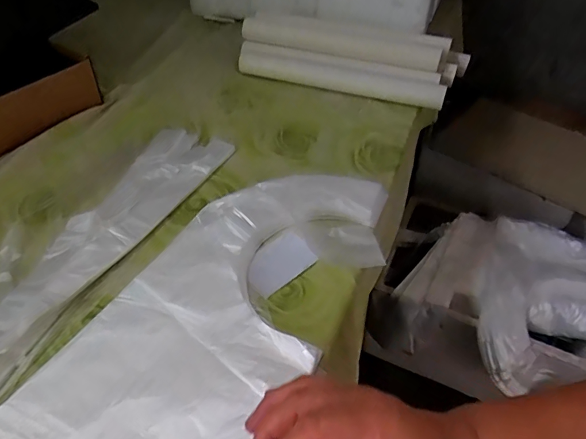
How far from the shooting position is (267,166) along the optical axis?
0.65m

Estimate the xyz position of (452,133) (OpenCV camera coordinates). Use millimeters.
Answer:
(476, -258, 1347)

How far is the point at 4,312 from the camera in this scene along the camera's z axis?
44.4 cm

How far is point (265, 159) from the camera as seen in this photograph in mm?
656

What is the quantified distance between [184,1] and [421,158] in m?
0.67

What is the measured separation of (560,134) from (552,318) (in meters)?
0.59

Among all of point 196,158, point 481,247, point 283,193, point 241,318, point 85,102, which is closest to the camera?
point 241,318

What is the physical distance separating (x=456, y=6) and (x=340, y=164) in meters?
0.76

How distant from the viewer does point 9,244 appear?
0.53m

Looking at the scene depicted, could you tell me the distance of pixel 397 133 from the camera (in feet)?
2.27

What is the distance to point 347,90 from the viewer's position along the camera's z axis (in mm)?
780

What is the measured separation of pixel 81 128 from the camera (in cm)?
67.7

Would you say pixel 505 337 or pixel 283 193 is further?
pixel 505 337

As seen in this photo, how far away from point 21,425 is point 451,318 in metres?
0.78

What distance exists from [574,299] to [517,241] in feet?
0.54

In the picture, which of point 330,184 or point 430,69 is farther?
point 430,69

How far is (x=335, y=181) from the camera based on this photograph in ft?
1.93

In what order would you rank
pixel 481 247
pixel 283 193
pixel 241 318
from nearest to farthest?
pixel 241 318 → pixel 283 193 → pixel 481 247

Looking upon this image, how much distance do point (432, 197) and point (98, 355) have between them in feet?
3.27

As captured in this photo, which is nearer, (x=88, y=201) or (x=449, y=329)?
(x=88, y=201)

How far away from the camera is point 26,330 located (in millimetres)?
431

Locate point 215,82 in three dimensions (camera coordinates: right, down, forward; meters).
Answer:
(-0.136, -0.240, 0.792)

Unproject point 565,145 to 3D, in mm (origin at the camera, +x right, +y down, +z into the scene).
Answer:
(757, -207, 1260)
